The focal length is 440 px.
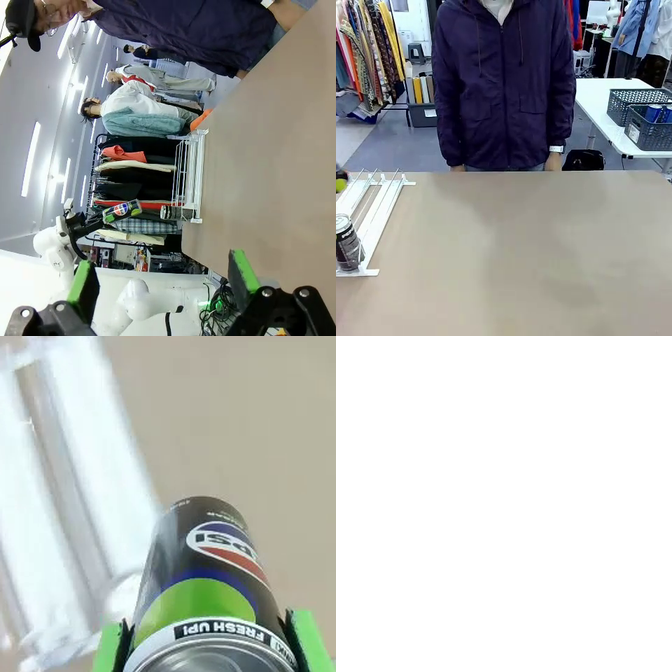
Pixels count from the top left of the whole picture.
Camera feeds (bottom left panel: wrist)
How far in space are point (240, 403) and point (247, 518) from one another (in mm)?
138

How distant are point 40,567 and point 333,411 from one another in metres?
0.395

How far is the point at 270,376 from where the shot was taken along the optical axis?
1.687ft

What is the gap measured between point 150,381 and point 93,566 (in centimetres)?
23.2

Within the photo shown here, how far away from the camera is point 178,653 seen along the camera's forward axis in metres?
0.108

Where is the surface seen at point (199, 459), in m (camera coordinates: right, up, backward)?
(0.035, 0.051, -0.504)

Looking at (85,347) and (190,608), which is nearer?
(190,608)

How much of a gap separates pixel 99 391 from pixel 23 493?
154 millimetres

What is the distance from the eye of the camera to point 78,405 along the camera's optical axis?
1.722 ft

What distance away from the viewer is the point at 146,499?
49.7 cm

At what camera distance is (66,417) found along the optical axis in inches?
20.62

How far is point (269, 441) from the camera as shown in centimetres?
50.1

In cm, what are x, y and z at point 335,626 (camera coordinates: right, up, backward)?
(18.9, -13.9, -46.0)

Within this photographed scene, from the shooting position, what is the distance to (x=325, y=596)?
0.467m

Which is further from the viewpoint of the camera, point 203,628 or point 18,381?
point 18,381

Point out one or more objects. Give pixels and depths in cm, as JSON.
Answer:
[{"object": "held can", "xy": [208, 605], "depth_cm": 12.0}]

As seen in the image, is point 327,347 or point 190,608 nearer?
point 190,608

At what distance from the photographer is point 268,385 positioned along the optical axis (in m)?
0.513
